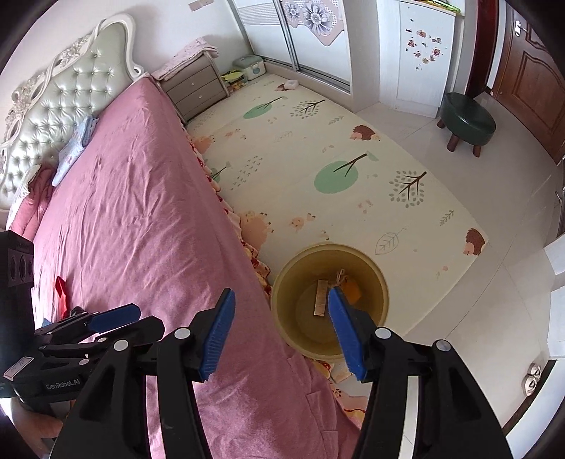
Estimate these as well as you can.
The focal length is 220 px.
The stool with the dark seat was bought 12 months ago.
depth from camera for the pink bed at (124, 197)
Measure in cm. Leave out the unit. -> 44.6
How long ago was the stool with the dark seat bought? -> The stool was bought 12 months ago.
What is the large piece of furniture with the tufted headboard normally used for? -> It is normally used for sleeping or resting on.
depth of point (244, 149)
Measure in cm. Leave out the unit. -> 113.1
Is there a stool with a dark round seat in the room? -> Yes, there is a stool with a dark round seat near the door.
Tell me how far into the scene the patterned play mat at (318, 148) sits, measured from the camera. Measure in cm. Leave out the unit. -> 101.2
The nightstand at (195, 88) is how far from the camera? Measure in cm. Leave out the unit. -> 125.4
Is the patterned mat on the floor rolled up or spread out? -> Spread out flat
